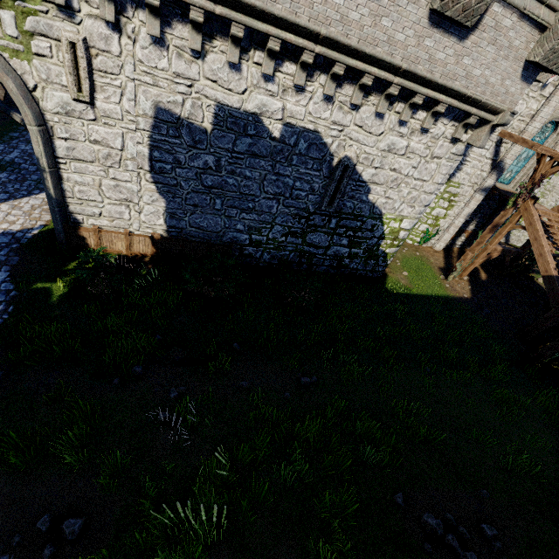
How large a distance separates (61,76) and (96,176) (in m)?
2.70

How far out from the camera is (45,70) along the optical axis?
721 centimetres

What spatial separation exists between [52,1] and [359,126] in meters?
8.65

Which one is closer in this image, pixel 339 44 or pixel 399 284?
pixel 339 44

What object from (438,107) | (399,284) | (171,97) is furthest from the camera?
(399,284)

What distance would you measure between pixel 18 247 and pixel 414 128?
14.8 m

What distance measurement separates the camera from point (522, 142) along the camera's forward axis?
14.3 m

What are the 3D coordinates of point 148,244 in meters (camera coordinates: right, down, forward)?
(-5.20, -1.40, 11.05)

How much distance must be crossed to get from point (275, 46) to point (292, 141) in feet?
8.65

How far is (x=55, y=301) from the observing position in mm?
8797

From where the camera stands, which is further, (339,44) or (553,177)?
(553,177)

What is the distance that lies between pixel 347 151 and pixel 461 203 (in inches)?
487

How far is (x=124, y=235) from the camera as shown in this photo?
34.6ft

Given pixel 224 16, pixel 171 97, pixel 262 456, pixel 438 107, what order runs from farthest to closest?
1. pixel 438 107
2. pixel 171 97
3. pixel 224 16
4. pixel 262 456

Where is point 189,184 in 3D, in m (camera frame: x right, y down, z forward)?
(-3.22, -3.37, 9.95)

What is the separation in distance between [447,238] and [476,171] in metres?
4.45

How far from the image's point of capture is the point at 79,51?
700cm

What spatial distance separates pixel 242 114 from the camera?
878cm

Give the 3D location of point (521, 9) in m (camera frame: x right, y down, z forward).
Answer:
(6.76, -7.57, 7.83)

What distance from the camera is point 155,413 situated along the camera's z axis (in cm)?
628

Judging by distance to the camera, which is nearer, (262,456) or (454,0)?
(262,456)

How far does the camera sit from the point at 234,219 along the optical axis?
11266mm

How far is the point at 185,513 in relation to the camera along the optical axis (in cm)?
507
